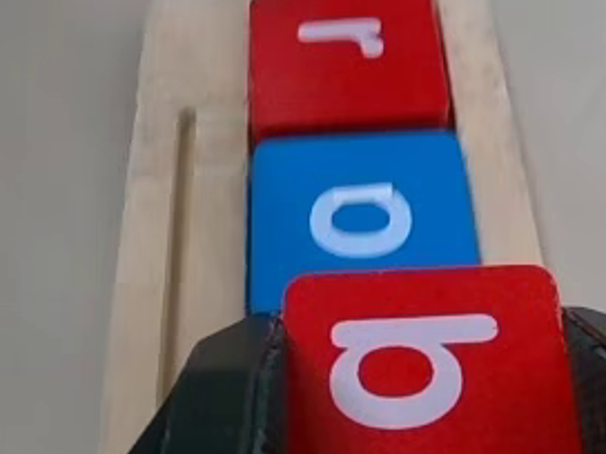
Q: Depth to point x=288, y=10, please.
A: 14.5 centimeters
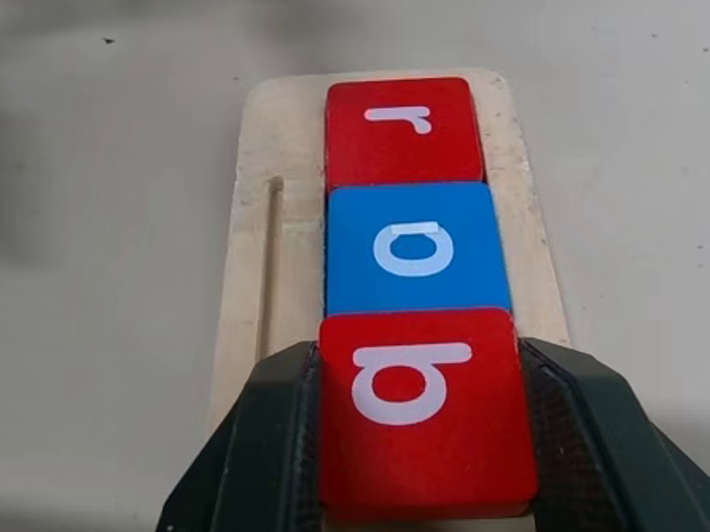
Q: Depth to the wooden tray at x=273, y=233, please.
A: 12.3 centimeters
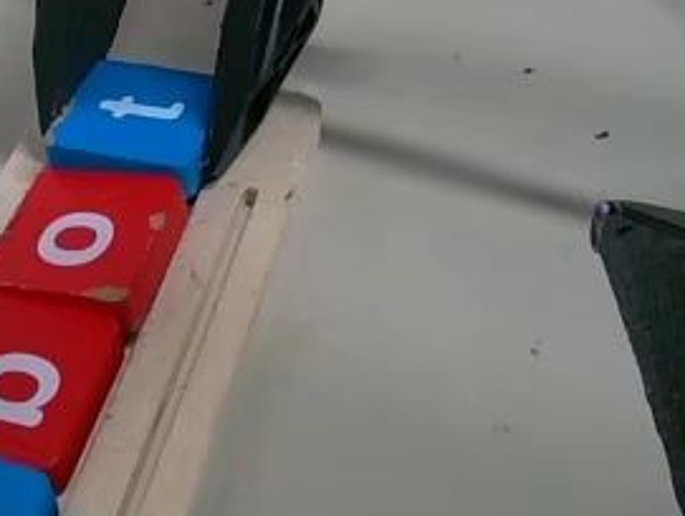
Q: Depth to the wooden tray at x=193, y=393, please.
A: 17.4 centimeters
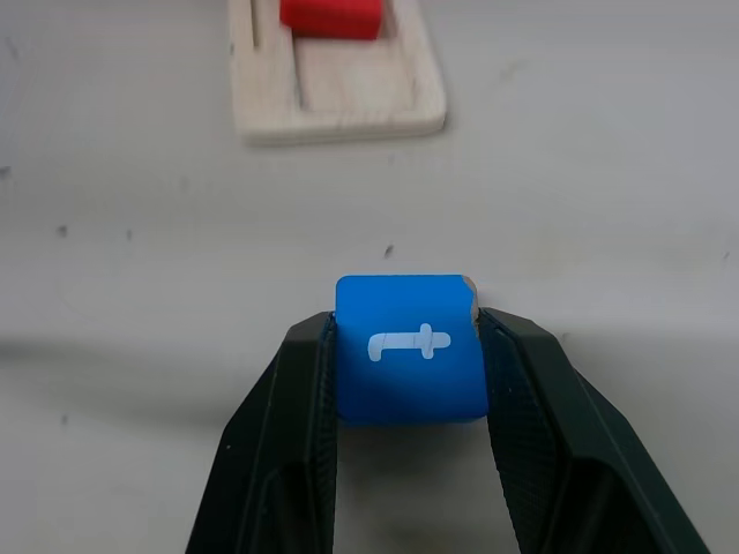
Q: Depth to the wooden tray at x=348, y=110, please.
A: 12.7 centimeters
